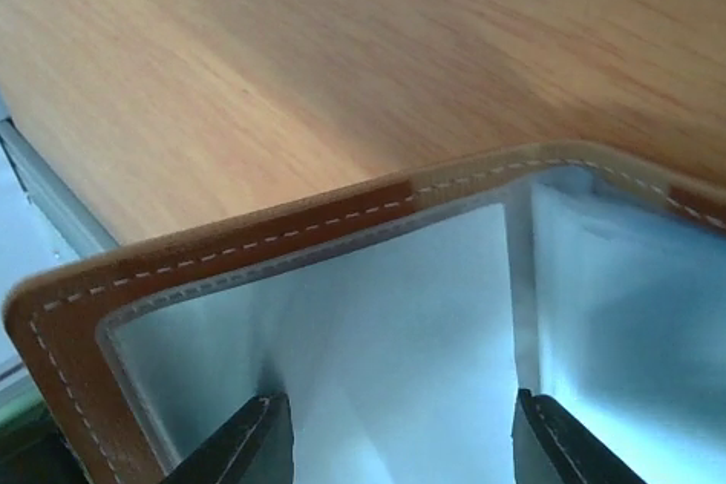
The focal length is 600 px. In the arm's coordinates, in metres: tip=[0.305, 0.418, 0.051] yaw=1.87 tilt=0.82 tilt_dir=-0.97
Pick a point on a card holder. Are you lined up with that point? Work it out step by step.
Card holder: at (706, 323)
Spot straight below the gripper: (491, 348)
Offset right in the image ≈ 0.028 m
Offset up in the image ≈ 0.019 m
Image right, in the arm's axes = (cos(yaw), sin(yaw)) = (cos(1.87), sin(1.87)) = (-0.295, 0.956)
Image up, in the arm's axes = (-sin(yaw), cos(yaw)) = (-0.956, -0.295)
Move = offset right × image right + offset up × image up = 0.028 × (-0.295, 0.956) + 0.019 × (-0.956, -0.295) = (-0.026, 0.021) m
Goal = tip + move = (0.305, 0.418) + (-0.026, 0.021) = (0.279, 0.439) m
Length of the move = √((-0.026)² + 0.021²) = 0.033 m
Lined up (within 0.02 m)? 0.033 ≥ 0.02, so no
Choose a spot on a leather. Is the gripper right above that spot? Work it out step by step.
Leather: at (57, 311)
Spot straight below the gripper: (491, 348)
Offset right in the image ≈ -0.032 m
Offset up in the image ≈ 0.026 m
Image right, in the arm's axes = (cos(yaw), sin(yaw)) = (cos(1.87), sin(1.87)) = (-0.295, 0.956)
Image up, in the arm's axes = (-sin(yaw), cos(yaw)) = (-0.956, -0.295)
Move = offset right × image right + offset up × image up = -0.032 × (-0.295, 0.956) + 0.026 × (-0.956, -0.295) = (-0.015, -0.038) m
Goal = tip + move = (0.305, 0.418) + (-0.015, -0.038) = (0.290, 0.380) m
Length of the move = √((-0.015)² + (-0.038)²) = 0.041 m
Lined up (within 0.02 m)? 0.041 ≥ 0.02, so no
